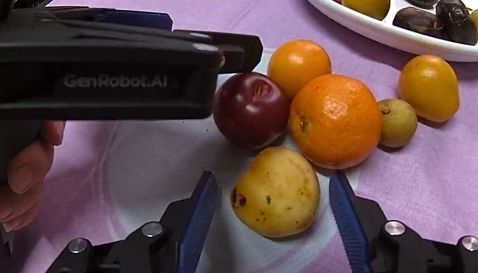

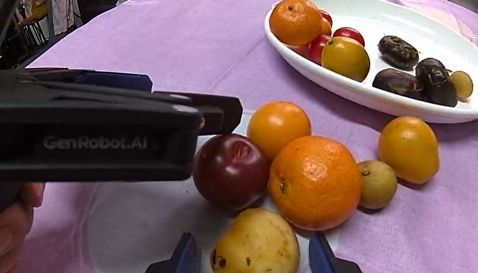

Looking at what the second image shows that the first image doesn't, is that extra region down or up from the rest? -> Up.
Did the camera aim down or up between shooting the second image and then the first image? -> Down.
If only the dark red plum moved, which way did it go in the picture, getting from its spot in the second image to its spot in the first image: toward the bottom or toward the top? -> Toward the top.
